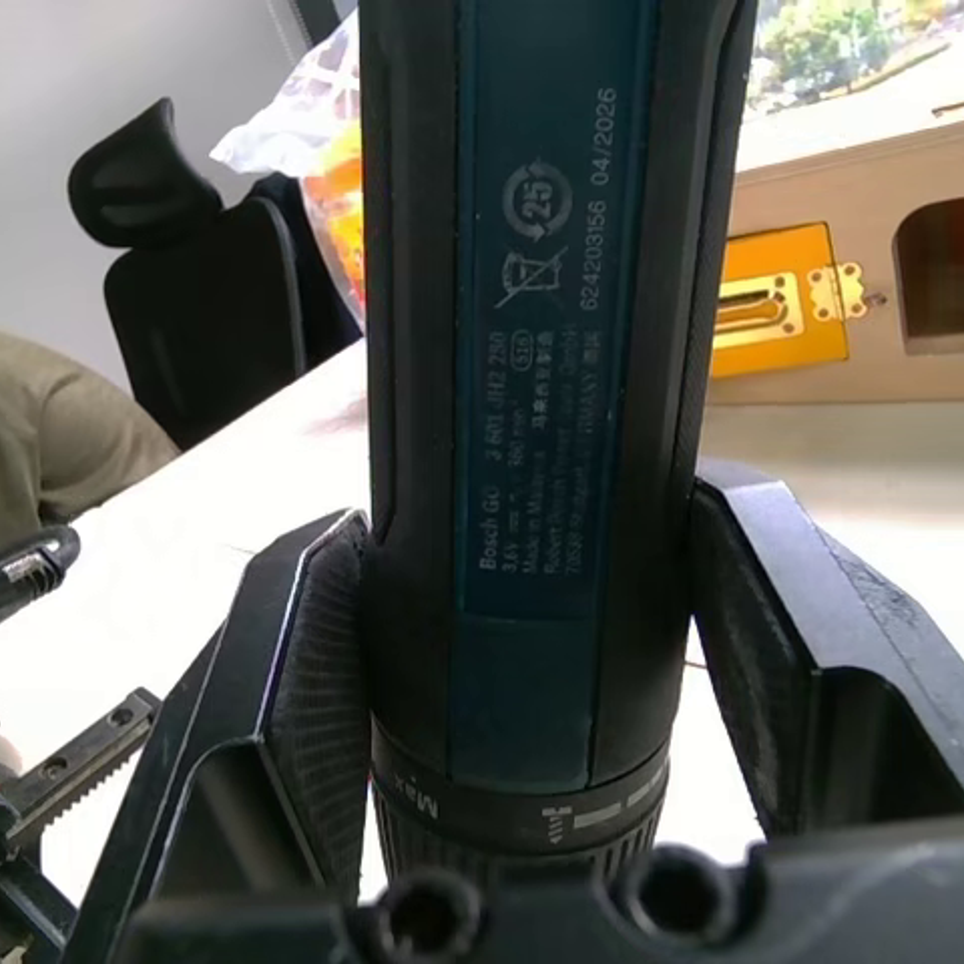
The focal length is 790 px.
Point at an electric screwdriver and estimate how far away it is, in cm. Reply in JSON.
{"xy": [551, 139], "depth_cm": 6.4}
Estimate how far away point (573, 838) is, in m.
0.086
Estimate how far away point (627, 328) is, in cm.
6.8
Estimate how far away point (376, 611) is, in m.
0.085
